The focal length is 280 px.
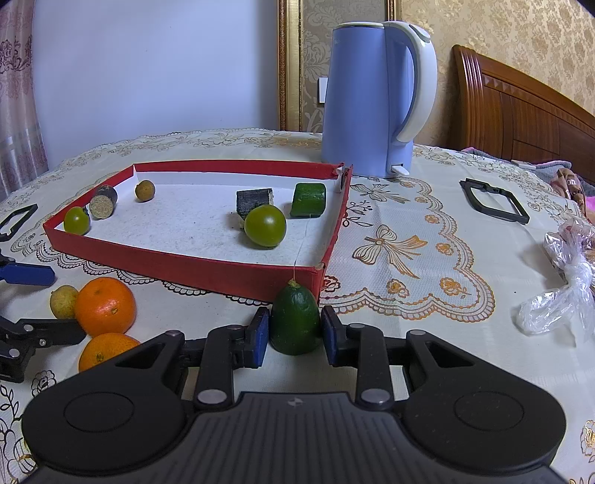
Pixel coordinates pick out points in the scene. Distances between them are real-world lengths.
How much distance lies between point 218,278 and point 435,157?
51.1cm

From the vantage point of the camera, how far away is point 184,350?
0.085m

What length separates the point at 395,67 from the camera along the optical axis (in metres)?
0.296

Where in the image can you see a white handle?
(425,80)

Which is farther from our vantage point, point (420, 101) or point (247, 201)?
point (420, 101)

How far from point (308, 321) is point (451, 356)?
2.84 inches

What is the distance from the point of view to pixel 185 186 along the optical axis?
354 mm

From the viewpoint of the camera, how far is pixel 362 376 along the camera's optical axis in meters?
0.065

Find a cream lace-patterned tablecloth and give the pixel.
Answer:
(409, 238)

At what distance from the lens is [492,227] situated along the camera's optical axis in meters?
0.269

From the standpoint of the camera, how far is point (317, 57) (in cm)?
74.6

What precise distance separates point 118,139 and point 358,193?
1106 millimetres

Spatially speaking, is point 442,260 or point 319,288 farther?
point 442,260

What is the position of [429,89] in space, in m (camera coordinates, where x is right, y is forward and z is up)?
(0.161, 0.265, 0.191)

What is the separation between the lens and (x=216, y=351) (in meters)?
0.078

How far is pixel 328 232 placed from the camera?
0.251 meters

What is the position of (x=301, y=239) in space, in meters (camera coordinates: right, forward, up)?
(0.006, 0.245, 0.008)

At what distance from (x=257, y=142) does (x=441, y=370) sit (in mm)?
571

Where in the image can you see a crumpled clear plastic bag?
(578, 279)
